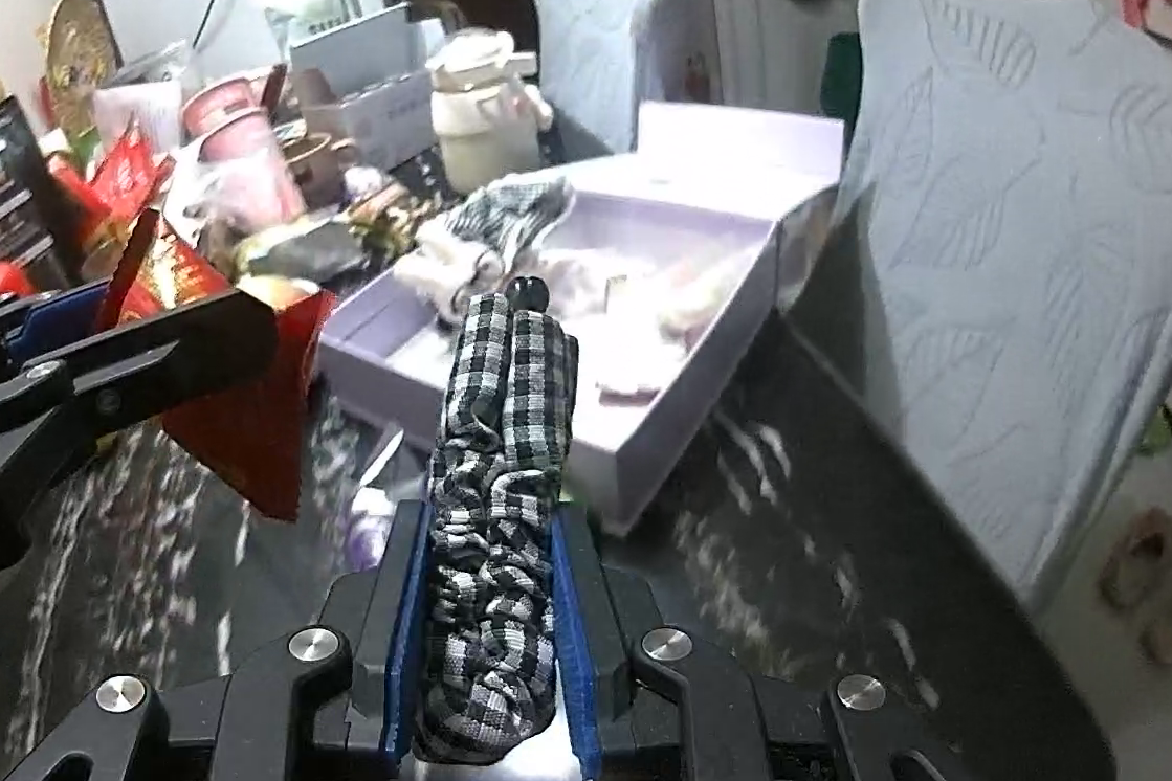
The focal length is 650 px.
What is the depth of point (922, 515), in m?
0.254
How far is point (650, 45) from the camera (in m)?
0.578
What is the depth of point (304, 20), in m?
0.731
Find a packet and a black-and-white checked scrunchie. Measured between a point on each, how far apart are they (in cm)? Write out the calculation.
Packet: pixel (250, 418), depth ~ 13.3 cm
Black-and-white checked scrunchie: pixel (498, 471), depth ~ 11.6 cm
Offset in the image plane ~ 5.4 cm
Depth offset = 13.3 - 11.6 = 1.7 cm
Distance = sqrt(offset in the image plane**2 + depth offset**2) = sqrt(5.4**2 + 1.7**2) = 5.7 cm
